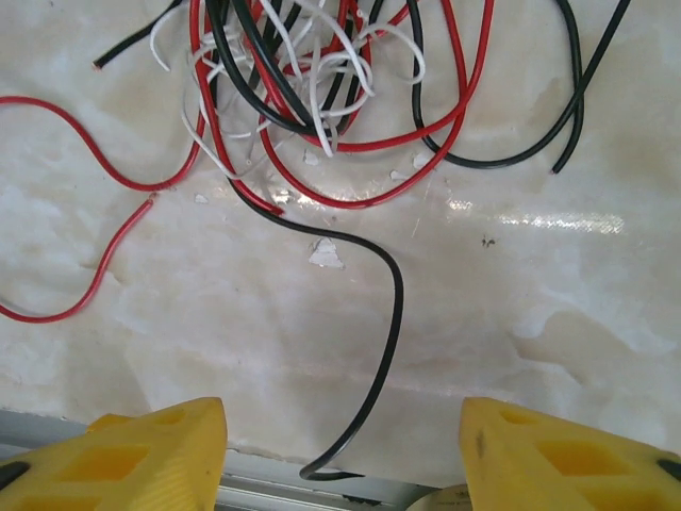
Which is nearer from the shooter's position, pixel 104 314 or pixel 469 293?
pixel 469 293

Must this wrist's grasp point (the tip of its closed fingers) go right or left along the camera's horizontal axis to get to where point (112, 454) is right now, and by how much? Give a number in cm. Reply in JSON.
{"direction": "left", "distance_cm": 4.0}

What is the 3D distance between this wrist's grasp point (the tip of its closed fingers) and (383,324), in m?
0.09

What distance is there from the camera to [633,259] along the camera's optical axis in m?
0.17

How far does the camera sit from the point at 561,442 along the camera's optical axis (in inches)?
2.80

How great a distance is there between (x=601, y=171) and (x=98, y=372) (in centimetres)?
25.0

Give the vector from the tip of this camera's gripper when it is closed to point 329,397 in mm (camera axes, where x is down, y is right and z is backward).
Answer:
(28, -6, -99)

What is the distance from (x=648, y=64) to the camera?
158mm

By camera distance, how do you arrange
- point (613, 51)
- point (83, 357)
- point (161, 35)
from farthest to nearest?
point (83, 357) > point (161, 35) > point (613, 51)

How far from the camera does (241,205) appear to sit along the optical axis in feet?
0.62

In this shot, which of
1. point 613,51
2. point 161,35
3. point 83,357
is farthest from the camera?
point 83,357

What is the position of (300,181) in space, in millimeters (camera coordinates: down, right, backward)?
(-35, -18, -185)

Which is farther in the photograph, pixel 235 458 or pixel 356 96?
pixel 235 458

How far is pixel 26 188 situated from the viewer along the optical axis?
0.682 feet

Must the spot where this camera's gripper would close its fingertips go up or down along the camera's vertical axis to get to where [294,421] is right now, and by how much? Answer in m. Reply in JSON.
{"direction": "down", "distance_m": 0.040}

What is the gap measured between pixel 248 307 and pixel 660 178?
0.18 metres

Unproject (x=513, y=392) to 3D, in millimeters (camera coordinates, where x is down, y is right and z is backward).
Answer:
(57, 74, -178)

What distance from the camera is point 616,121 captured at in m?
0.16

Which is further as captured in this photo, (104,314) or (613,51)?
(104,314)

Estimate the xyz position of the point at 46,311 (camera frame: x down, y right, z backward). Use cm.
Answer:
(2.6, -15.2, -21.3)

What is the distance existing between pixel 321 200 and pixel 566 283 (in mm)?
107

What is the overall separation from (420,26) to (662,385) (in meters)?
0.18

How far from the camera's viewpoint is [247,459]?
0.661 feet

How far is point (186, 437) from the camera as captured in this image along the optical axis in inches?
2.86

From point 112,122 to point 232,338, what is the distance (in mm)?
117

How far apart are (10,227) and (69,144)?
55 mm

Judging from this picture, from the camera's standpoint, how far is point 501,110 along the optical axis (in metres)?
0.17
